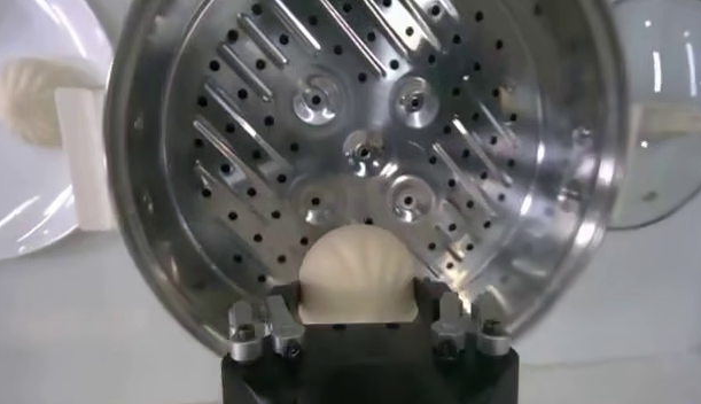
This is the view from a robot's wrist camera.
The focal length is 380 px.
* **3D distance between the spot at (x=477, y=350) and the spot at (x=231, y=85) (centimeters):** 22
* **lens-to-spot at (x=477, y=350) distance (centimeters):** 15
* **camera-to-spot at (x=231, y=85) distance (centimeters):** 25
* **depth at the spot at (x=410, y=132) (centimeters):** 28
